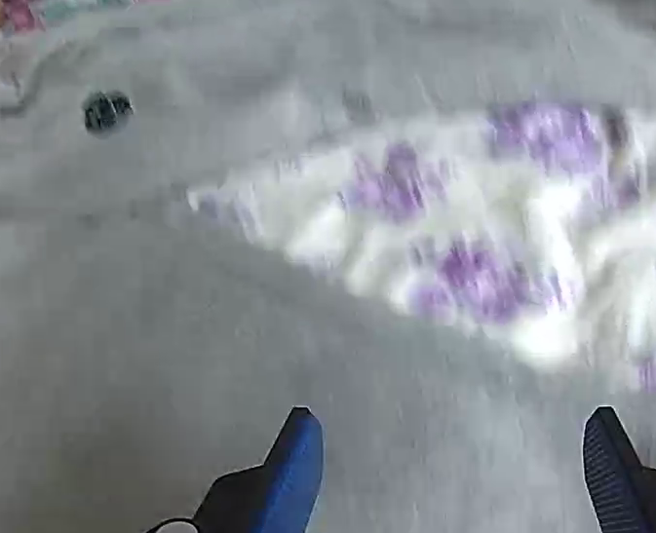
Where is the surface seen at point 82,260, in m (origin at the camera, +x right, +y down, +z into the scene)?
(-0.138, -0.003, 0.315)

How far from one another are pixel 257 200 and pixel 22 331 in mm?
149

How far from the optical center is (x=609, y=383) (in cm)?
18.2

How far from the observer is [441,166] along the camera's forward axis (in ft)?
0.892

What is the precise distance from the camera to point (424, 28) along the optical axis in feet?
1.204

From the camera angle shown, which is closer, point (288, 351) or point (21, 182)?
point (288, 351)

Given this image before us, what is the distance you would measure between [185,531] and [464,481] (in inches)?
4.83

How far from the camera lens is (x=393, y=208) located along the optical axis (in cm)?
26.6

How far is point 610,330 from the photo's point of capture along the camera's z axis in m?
0.195

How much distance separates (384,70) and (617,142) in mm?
151

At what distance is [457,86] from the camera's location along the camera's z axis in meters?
0.310

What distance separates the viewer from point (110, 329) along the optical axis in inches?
10.74

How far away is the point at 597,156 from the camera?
0.812ft

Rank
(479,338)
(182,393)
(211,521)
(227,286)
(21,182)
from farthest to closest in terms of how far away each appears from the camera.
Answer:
(21,182) → (227,286) → (182,393) → (479,338) → (211,521)

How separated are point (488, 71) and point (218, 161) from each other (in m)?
0.162

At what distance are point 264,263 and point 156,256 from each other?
0.066 m

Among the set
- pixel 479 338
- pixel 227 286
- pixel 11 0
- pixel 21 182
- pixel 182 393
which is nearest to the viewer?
pixel 479 338

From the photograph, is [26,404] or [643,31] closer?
[26,404]

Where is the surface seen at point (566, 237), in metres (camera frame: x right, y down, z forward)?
(0.095, -0.012, 0.226)

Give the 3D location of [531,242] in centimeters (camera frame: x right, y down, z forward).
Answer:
(8.1, -1.0, 22.9)

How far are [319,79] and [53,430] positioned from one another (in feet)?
0.830

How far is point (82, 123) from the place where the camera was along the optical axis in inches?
17.22

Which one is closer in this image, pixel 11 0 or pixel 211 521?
pixel 211 521
